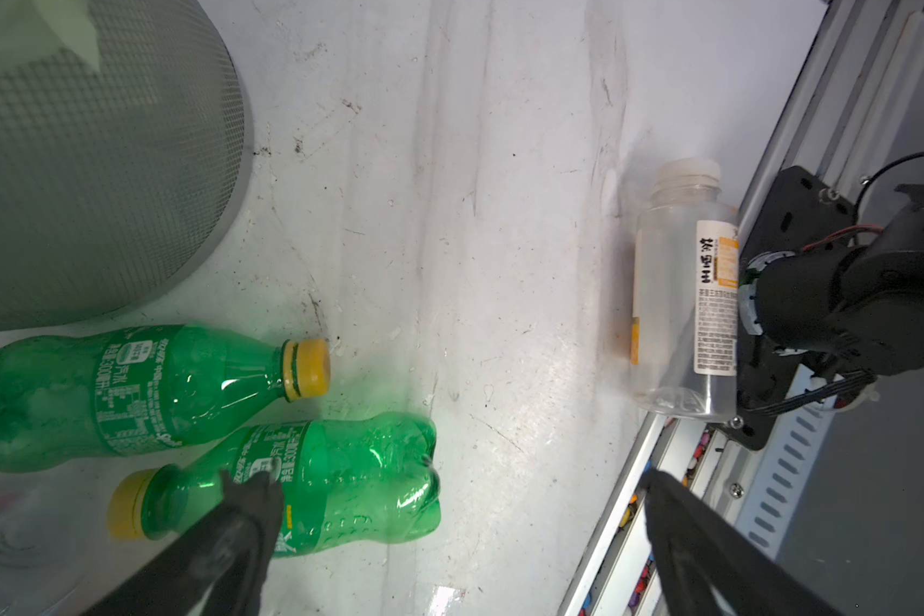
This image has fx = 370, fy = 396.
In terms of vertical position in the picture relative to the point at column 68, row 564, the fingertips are further up.
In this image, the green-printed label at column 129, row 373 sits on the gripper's left.
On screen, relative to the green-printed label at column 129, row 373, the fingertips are lower.
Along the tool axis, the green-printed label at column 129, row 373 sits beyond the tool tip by 70 mm.
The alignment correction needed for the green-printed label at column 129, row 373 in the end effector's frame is 155 mm to the left and 21 mm down.
